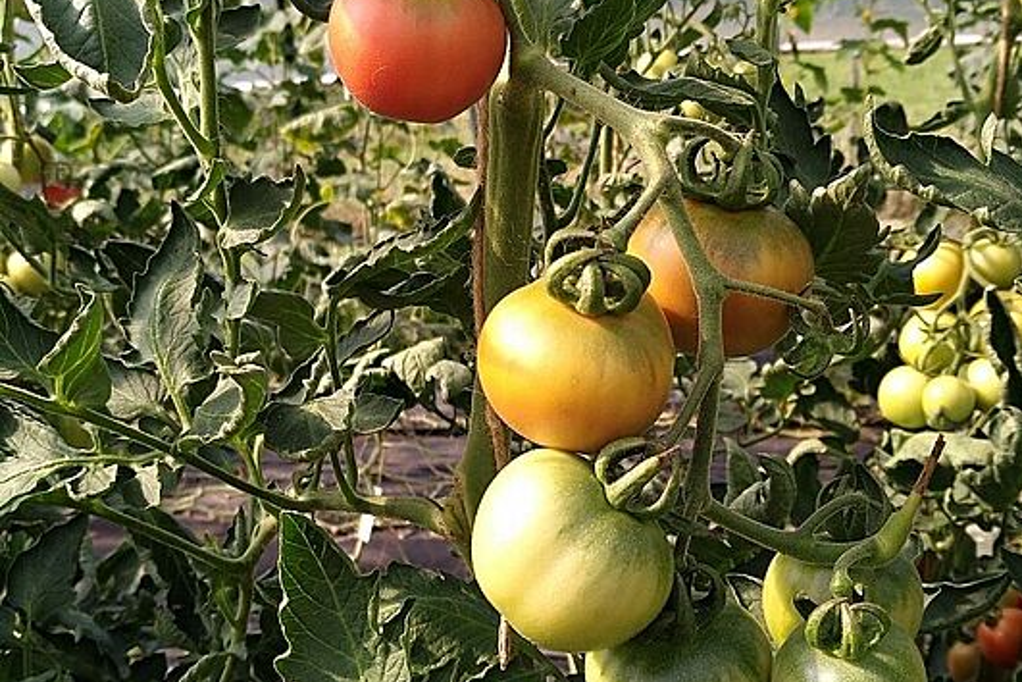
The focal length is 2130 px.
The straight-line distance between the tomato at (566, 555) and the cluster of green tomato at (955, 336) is 712 mm.
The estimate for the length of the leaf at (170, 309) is 82 mm.
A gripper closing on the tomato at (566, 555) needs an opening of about 75 mm.
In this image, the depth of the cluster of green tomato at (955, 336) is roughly 1412 mm.
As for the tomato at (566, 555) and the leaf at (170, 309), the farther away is the leaf.
